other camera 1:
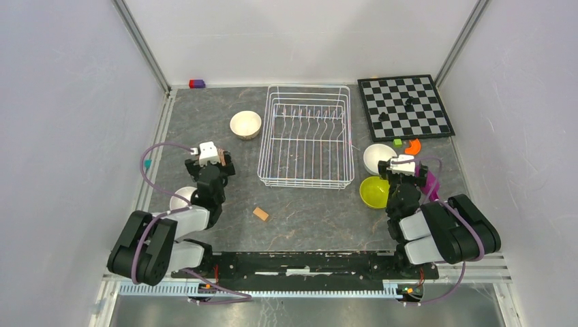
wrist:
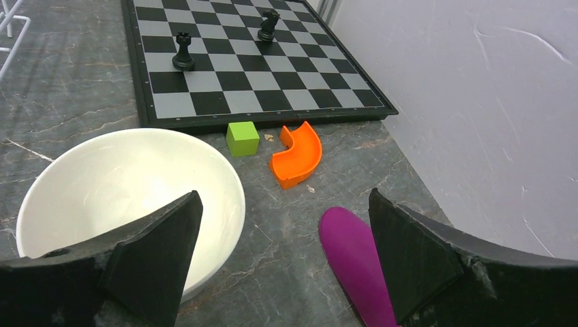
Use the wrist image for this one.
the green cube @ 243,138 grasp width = 1.3 in
